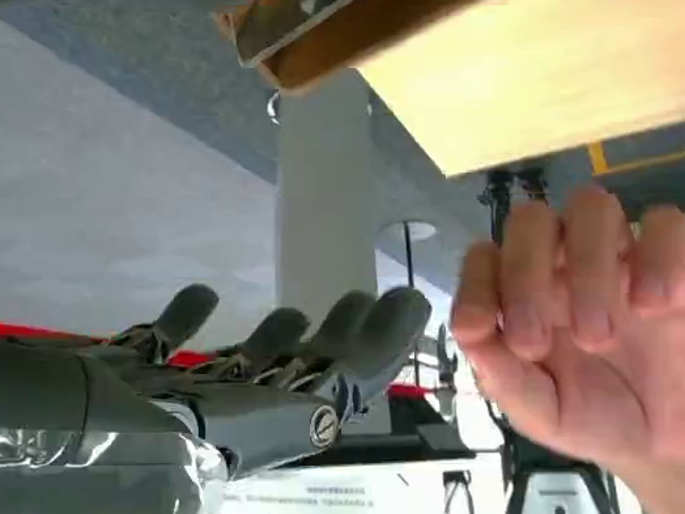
Question: Could you check which is nearer to the camera, the spot at pixel column 348, row 444 or the spot at pixel column 130, row 67?
Answer: spot at pixel column 348, row 444

Question: the camera and the spot at pixel column 69, row 29 more than 0.64 m apart?
Answer: yes

Question: The spot at pixel column 352, row 115 and the spot at pixel column 207, row 97: which of them is farther from the lens?
Answer: spot at pixel column 207, row 97

Question: How far is the spot at pixel column 565, row 489 from me, looking through this camera, in metres? Digits only.
Answer: 1.67

Question: Please compute the straight-line distance between the spot at pixel column 130, row 67 and the spot at pixel column 348, row 444. Measure in metres. Digits only.
Answer: 1.18

